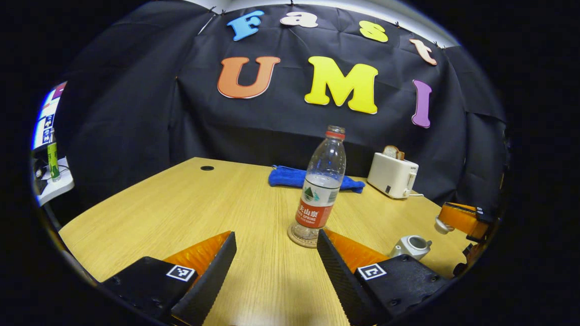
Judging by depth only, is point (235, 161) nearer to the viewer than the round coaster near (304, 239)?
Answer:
no
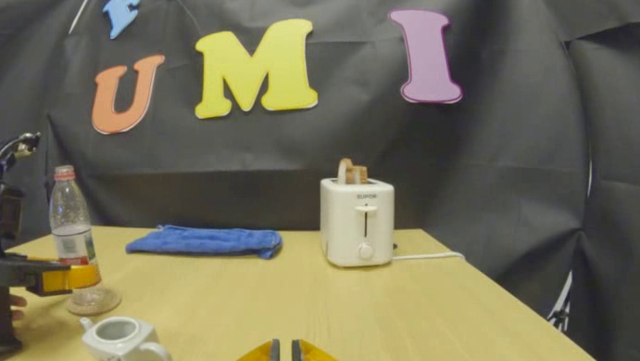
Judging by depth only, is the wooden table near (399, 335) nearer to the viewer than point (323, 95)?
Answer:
yes
